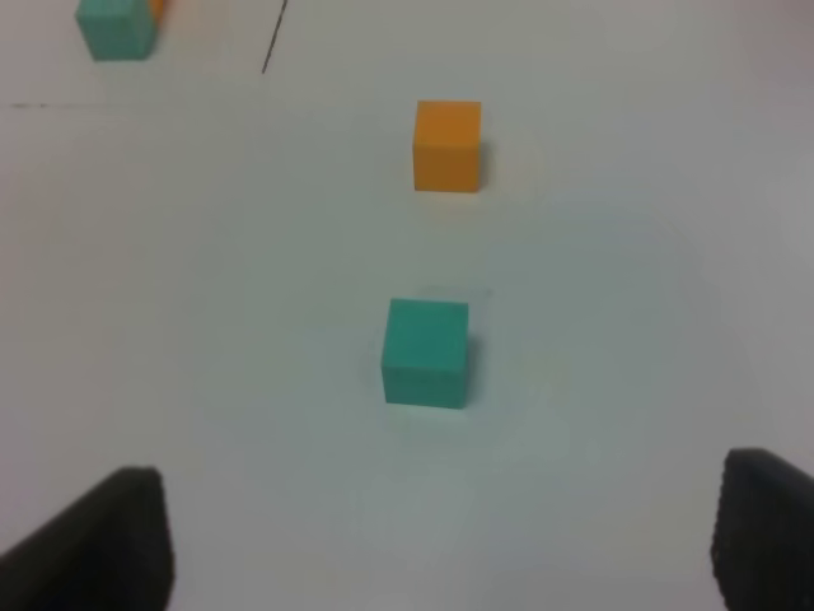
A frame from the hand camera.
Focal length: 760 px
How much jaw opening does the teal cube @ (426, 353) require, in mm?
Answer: To fit around the teal cube @ (426, 353), the fingers should spread 41 mm.
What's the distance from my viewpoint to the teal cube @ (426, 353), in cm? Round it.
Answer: The z-distance from the camera to the teal cube @ (426, 353) is 37 cm.
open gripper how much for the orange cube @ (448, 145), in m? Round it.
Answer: In reality, the orange cube @ (448, 145) is 0.04 m wide.
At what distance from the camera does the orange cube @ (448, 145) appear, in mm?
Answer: From the viewpoint of this photo, the orange cube @ (448, 145) is 455 mm away.
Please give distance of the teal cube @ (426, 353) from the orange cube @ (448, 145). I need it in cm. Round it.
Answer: The 3D distance between the teal cube @ (426, 353) and the orange cube @ (448, 145) comes to 15 cm.
